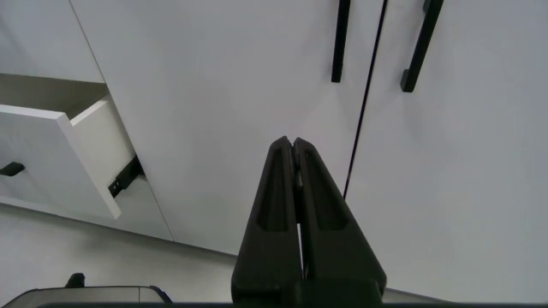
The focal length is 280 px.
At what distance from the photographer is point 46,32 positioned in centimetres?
40.6

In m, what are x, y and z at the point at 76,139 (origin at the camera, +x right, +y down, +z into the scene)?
(-0.296, -0.024, 0.425)

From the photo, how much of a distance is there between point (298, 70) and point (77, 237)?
81.2 cm

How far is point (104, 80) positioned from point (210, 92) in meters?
0.182

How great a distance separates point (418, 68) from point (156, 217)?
2.025 ft

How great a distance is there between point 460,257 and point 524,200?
0.524 feet

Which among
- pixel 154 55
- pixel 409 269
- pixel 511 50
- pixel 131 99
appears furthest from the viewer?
pixel 409 269

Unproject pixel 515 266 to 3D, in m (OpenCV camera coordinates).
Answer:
(0.428, 0.194, 0.471)

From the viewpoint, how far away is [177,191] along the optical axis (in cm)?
57.1

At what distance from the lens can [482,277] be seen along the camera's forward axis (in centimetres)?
51.0

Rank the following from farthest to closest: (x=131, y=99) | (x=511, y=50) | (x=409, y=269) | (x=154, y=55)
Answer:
(x=409, y=269) > (x=131, y=99) > (x=154, y=55) > (x=511, y=50)

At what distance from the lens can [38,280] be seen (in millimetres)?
727

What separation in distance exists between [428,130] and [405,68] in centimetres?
9.5

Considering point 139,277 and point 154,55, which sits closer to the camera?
point 154,55

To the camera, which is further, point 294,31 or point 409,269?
point 409,269

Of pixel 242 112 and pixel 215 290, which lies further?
pixel 215 290

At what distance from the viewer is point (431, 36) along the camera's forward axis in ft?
0.888

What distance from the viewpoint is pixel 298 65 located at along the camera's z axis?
34.4 centimetres

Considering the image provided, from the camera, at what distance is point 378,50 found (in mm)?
312

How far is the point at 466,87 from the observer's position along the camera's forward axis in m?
0.316

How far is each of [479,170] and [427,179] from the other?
6.5cm

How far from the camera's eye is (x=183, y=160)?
507 mm

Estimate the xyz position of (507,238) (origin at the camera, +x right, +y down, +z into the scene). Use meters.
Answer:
(0.386, 0.136, 0.440)
